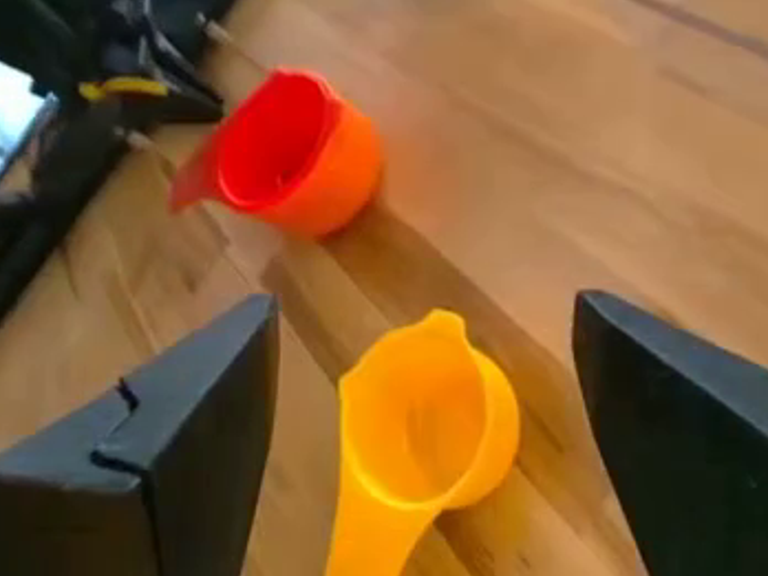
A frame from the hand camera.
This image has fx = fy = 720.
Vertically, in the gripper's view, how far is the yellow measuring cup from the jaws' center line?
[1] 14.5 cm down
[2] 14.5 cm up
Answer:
1
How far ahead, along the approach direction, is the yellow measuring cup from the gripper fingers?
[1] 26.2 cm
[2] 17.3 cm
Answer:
2
